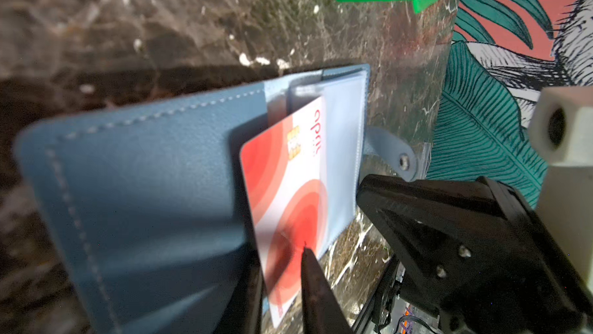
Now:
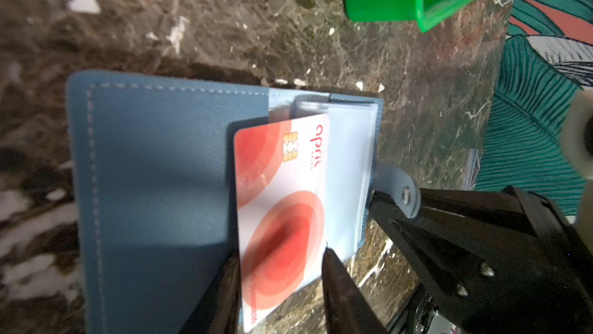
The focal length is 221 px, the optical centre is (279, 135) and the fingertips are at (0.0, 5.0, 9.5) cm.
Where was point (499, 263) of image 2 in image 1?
[475, 245]
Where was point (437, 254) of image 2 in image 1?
[418, 240]
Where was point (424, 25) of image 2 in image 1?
[417, 6]
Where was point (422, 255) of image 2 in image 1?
[405, 242]
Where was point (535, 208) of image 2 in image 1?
[503, 195]
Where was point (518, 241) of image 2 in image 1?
[491, 225]
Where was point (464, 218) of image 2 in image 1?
[444, 205]
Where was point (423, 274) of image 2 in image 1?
[406, 260]
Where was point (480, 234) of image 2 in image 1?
[460, 219]
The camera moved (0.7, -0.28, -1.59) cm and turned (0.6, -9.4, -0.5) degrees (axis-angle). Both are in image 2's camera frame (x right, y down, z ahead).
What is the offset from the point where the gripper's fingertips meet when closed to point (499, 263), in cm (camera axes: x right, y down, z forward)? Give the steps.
In image 1: (475, 245)
Lens distortion: small
Without the rotation = (475, 245) rotated by (-0.6, 9.4, 0.5) degrees = (552, 271)
Parallax in x = 552 − 499 = 53 px
Pixels from centre = 552 − 279 = 273 px
Depth = (focal length × move right − pixels from centre × move ahead) ÷ parallax = (221 × 0.7 − 273 × (-1.59)) ÷ 53 = (154.7 − (-434.07)) ÷ 53 = 588.77 ÷ 53 = 11.1 cm
Right of the camera ≈ 11.1 cm
Down from the camera ≈ 6.0 cm
From the fingertips = (right, down, depth) − fingertips = (11.1, 6.0, 11.1) − (0.0, 5.0, 9.5) = (11.1, 1.0, 1.6) cm
Would closing now pinch that exact spot? no
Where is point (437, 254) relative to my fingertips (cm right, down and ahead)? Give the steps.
In image 1: (418, 240)
Lens distortion: small
Without the rotation = (418, 240) rotated by (-0.6, 9.4, 0.5) degrees = (475, 258)
Parallax in x = 475 − 437 = 38 px
Pixels from centre = 475 − 279 = 196 px
Depth = (focal length × move right − pixels from centre × move ahead) ÷ parallax = (221 × 0.7 − 196 × (-1.59)) ÷ 38 = (154.7 − (-311.64)) ÷ 38 = 466.34 ÷ 38 = 12.3 cm
Right of the camera ≈ 8.8 cm
Down from the camera ≈ 6.2 cm
From the fingertips = (right, down, depth) − fingertips = (8.8, 6.2, 12.3) − (0.0, 5.0, 9.5) = (8.8, 1.2, 2.8) cm
Would closing now pinch that exact spot? no
